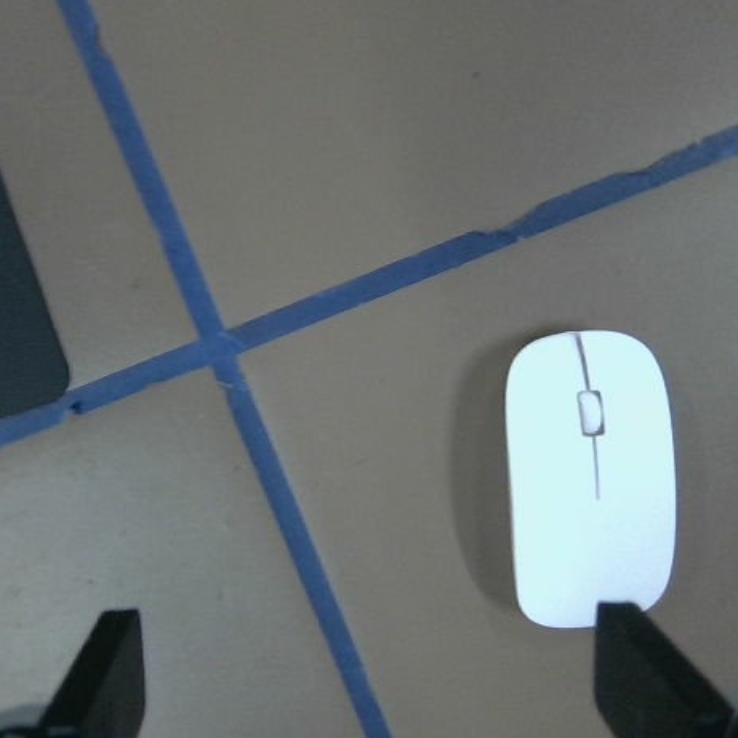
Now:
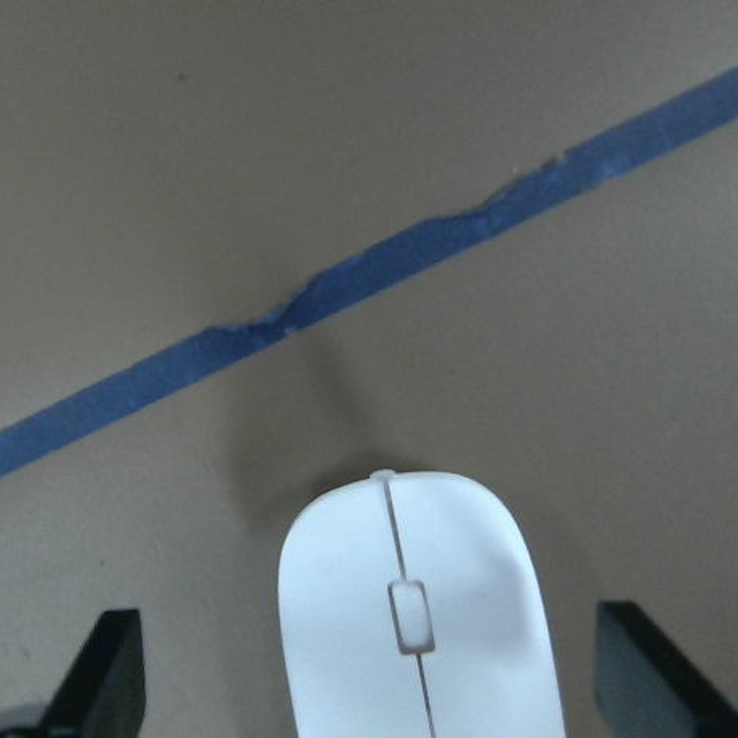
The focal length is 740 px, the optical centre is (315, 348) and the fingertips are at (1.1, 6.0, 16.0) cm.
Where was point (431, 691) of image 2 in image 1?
[599, 459]
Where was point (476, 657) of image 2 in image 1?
[629, 440]
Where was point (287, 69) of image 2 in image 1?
[539, 75]
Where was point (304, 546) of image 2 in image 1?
[524, 367]
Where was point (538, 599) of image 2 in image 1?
[668, 411]
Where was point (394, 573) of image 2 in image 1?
[582, 386]
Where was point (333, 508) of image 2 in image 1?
[543, 346]
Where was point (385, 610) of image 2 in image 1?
[574, 407]
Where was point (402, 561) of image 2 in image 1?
[587, 378]
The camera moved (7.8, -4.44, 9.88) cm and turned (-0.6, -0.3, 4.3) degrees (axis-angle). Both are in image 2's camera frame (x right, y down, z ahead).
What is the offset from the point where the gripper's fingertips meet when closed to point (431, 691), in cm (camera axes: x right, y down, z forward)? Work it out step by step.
Same point in image 1: (599, 459)
Lens distortion: small
Corrected for the turn = (599, 459) rotated by (0.6, 0.3, -4.3) degrees = (610, 430)
Disparity in y = 430 - 691 = -261 px
Pixels from centre = 430 - 348 = 82 px
Depth = (focal length · move down - pixels from centre · move ahead) / disparity = (740 · (-4.44) - 82 · 9.88) / (-261) = (-3285.6 - 810.16) / (-261) = -4095.76 / (-261) = 15.7 cm
Right of the camera = (x - centre x) · depth / focal length = (431 - 315) · 15.7 / 740 = 2.5 cm
Down from the camera = (y - centre y) · depth / focal length = (691 - 348) · 15.7 / 740 = 7.3 cm
Offset = (right, down, depth) - fingertips = (2.5, 7.3, 15.7) - (1.1, 6.0, 16.0) = (1.4, 1.3, -0.3) cm
Between the fingers? maybe
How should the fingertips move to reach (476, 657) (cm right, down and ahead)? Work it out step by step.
Same point in image 1: (629, 440)
Lens distortion: small
Corrected for the turn = (629, 440) rotated by (0.6, 0.3, -4.3) degrees = (639, 408)
Disparity in y = 408 - 657 = -249 px
Pixels from centre = 408 - 348 = 60 px
Depth = (focal length · move down - pixels from centre · move ahead) / disparity = (740 · (-4.44) - 60 · 9.88) / (-249) = (-3285.6 - 592.8) / (-249) = -3878.4 / (-249) = 15.6 cm
Right of the camera = (x - centre x) · depth / focal length = (476 - 315) · 15.6 / 740 = 3.4 cm
Down from the camera = (y - centre y) · depth / focal length = (657 - 348) · 15.6 / 740 = 6.5 cm
Offset = (right, down, depth) - fingertips = (3.4, 6.5, 15.6) - (1.1, 6.0, 16.0) = (2.3, 0.5, -0.4) cm
Between the fingers? maybe
